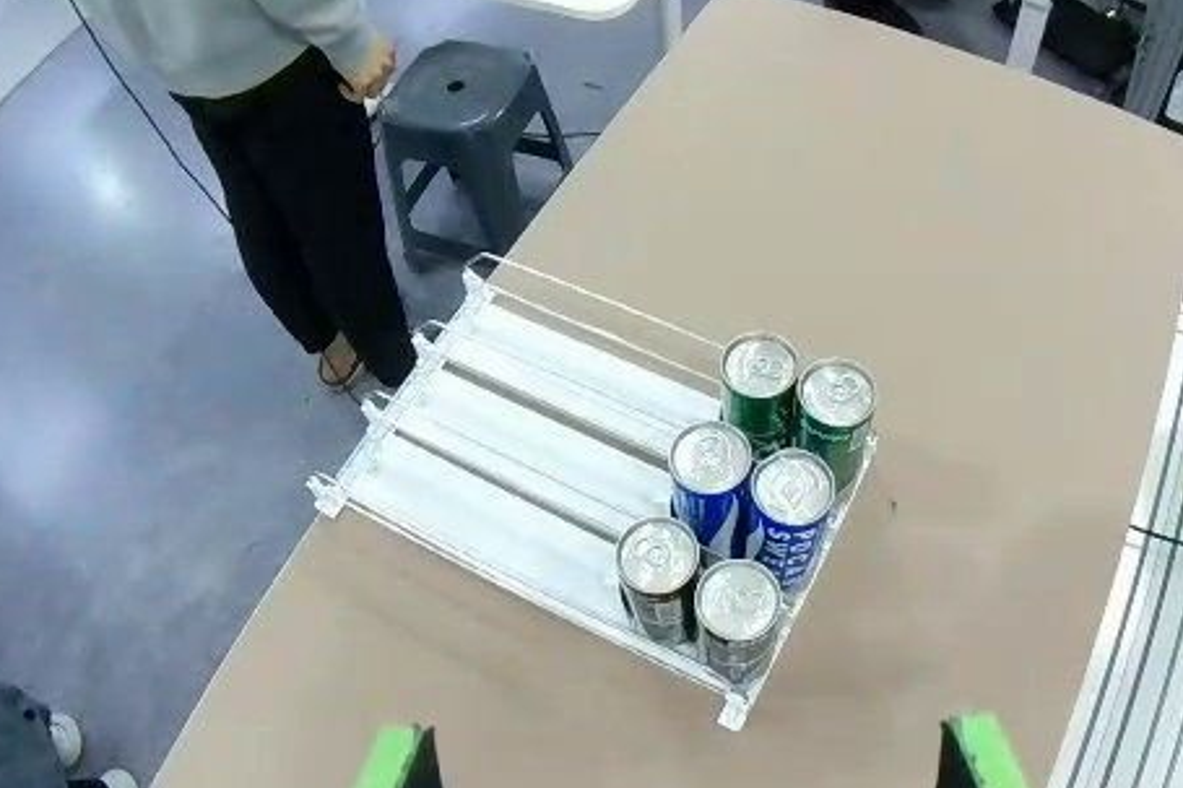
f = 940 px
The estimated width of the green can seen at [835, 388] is five centimetres.
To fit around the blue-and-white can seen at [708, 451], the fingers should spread four centimetres.
